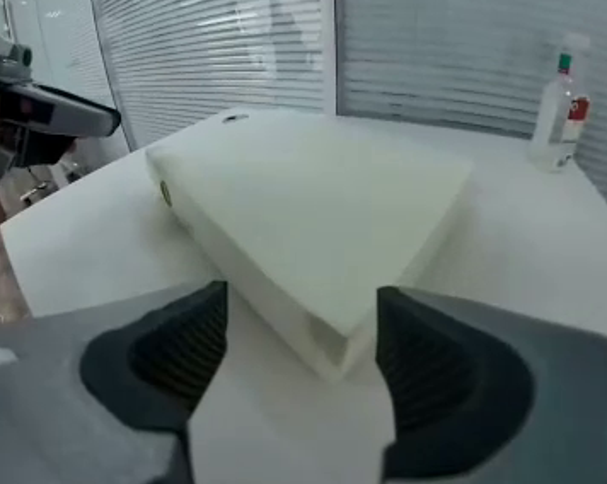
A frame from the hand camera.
> For this image, determine the depth of the point at column 471, row 263. (Unit: centimetres) A rough figure will do. Return JSON.
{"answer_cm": 23}
> If I'm looking through this camera, how far away is the point at column 205, row 94 in centimetres? A rough figure will do. Return JSON.
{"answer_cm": 68}
> How much is the distance from the point at column 150, row 116 to the point at column 471, row 263 in centimetres? A rough figure will do. Return JSON.
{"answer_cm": 115}
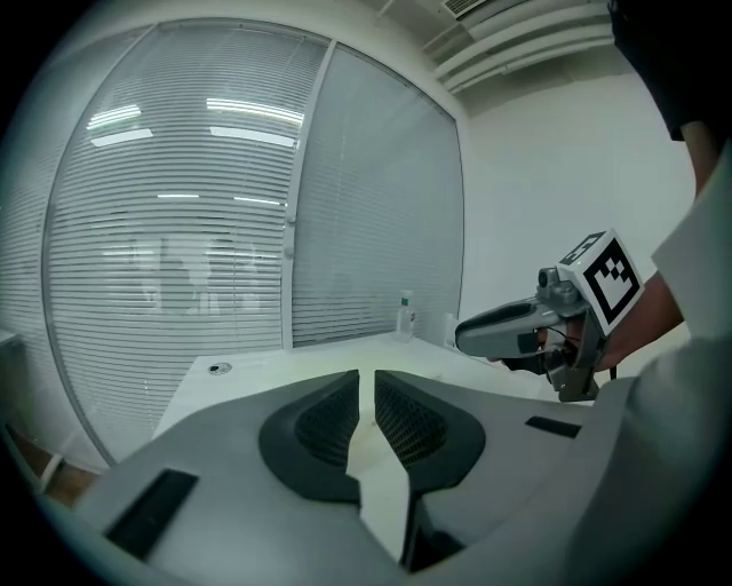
> For this image, determine the depth of the point at column 469, row 373. (Unit: centimetres) A rough figure will do. Return JSON.
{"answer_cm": 43}
> If I'm looking through this camera, how far away is the point at column 429, row 355 in centimetres? A rough figure will do. Return JSON.
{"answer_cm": 56}
> How much is the distance from the point at column 283, row 294 to the point at column 241, row 365 in centimetres? A rough figure will do. Return JSON.
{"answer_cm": 25}
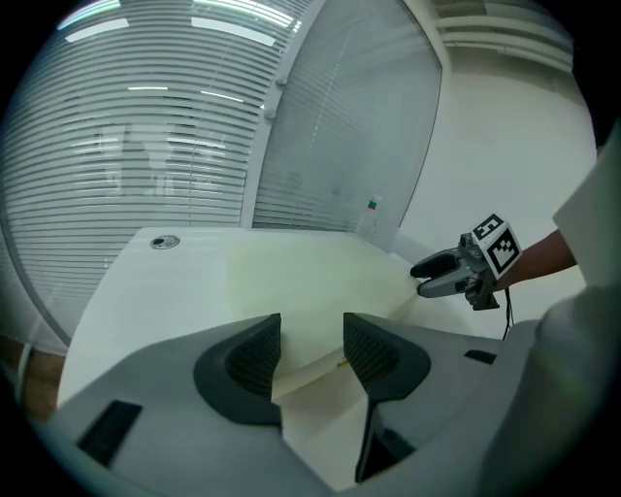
> For this image, determine the depth of the point at column 296, row 150. (Unit: centimetres) A rough figure will do. Return JSON.
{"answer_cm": 42}
> If I'm looking through this camera, how far away is the point at column 332, row 223 in centimetres? A rough figure will do. Return JSON.
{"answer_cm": 66}
> How much is the distance from the point at column 347, row 222 to the point at column 332, row 223 in centimetres? A rough figure will do. Return JSON.
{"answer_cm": 10}
